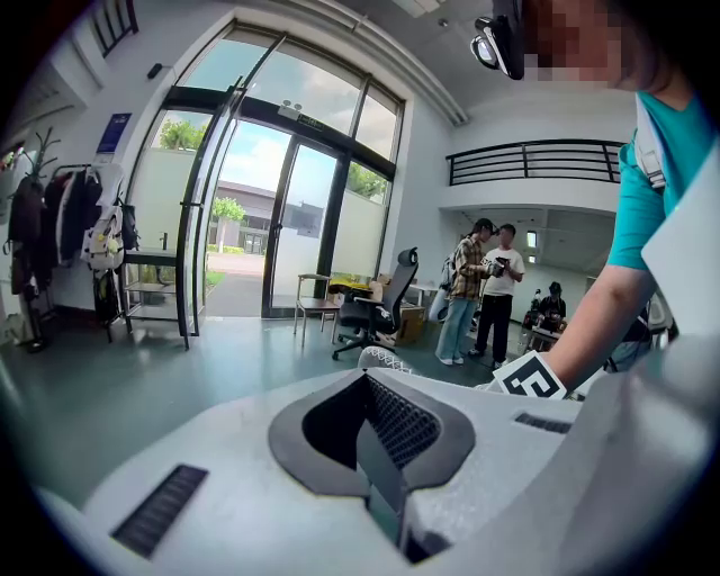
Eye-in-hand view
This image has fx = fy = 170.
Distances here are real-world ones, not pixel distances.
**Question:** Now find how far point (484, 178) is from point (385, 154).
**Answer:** 1.88m.

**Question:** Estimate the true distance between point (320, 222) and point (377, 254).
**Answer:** 1.11m.

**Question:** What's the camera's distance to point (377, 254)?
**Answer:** 2.82m.

